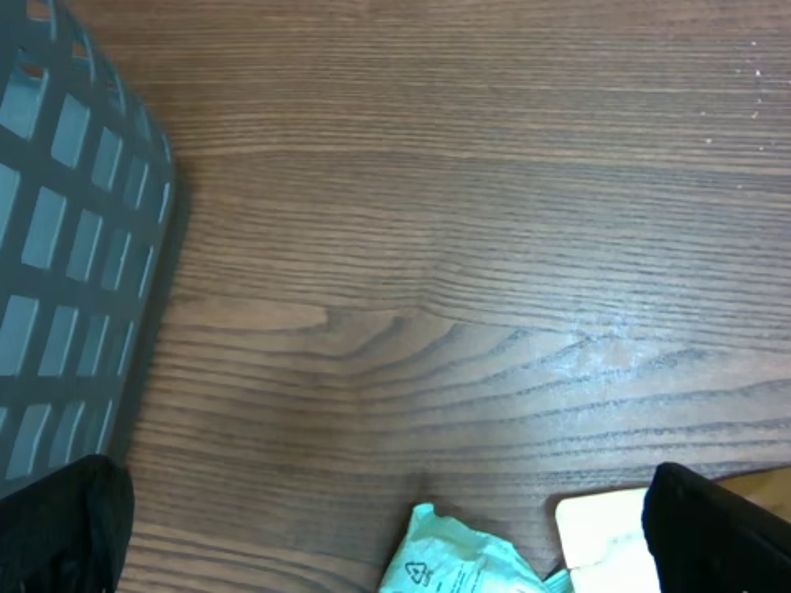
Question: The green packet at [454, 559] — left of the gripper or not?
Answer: no

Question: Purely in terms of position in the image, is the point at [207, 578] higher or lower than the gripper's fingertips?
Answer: The point at [207, 578] is lower in the image.

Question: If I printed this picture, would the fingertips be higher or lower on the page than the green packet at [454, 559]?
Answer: In the picture, the fingertips appear higher than the green packet at [454, 559].

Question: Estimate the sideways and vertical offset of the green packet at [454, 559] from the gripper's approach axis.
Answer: Go 3.1 cm right and 13.3 cm down.

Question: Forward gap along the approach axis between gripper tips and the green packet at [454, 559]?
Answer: 8.8 cm or so.

